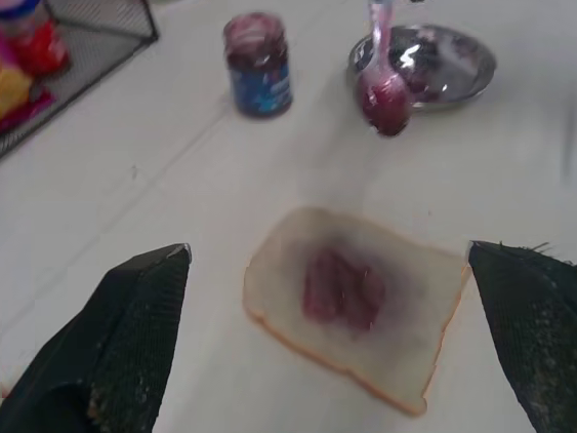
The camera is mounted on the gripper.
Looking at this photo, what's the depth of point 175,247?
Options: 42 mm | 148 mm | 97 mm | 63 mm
97 mm
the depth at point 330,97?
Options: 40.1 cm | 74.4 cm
40.1 cm
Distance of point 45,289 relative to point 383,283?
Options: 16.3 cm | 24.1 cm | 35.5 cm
24.1 cm
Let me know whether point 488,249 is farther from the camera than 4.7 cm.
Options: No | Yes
Yes
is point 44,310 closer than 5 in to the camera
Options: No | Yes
No
